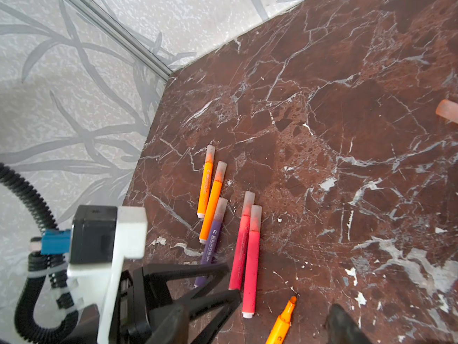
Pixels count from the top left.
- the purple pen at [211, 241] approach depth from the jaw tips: 0.23 meters
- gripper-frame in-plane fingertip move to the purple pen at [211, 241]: left: 0.06 meters; down: 0.16 meters
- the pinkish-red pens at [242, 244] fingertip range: 0.24 meters
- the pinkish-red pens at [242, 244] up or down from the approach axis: down
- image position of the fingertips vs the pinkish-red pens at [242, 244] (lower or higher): lower
